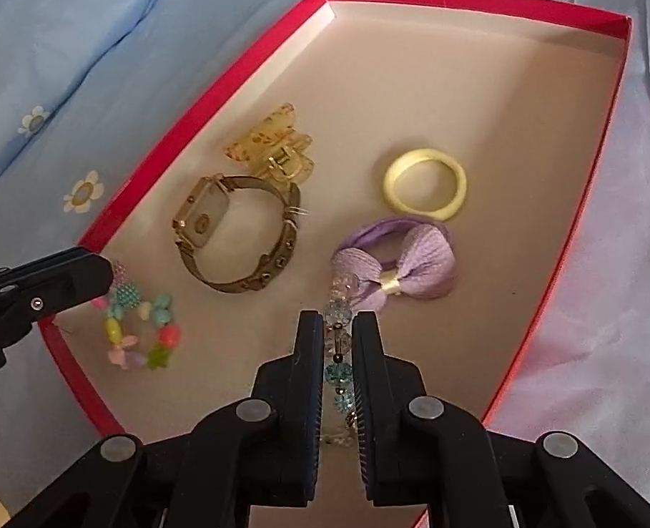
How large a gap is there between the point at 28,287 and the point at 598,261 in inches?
8.67

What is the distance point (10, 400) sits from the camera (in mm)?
249

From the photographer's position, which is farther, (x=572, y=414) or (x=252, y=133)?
(x=252, y=133)

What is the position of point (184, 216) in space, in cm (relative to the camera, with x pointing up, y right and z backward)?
(2.2, -6.7, -20.1)

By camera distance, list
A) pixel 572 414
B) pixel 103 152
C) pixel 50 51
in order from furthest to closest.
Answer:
1. pixel 50 51
2. pixel 103 152
3. pixel 572 414

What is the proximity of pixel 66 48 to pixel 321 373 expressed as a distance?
0.595 metres

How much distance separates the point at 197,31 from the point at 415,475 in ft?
1.551

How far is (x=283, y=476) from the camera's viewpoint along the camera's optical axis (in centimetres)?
6.8

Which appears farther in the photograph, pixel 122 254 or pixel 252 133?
pixel 122 254

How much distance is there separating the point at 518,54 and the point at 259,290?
18.0 centimetres

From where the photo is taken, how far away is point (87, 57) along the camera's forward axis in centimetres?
48.8

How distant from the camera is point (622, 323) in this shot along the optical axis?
0.131m

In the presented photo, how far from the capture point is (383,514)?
0.129 m

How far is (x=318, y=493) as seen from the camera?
0.140 m

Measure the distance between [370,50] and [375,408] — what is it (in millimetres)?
226

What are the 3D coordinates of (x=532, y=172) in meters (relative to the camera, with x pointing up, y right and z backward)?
(0.037, 0.087, -0.168)

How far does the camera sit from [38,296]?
0.146m

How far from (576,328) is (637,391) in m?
0.033

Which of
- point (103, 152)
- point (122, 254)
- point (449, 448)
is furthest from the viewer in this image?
point (103, 152)

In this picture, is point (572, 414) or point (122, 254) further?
point (122, 254)

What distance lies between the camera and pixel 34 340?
0.265 meters

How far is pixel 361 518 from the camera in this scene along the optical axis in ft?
0.428

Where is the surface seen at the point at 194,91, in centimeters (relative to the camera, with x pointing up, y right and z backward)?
(14.1, -11.0, -33.5)
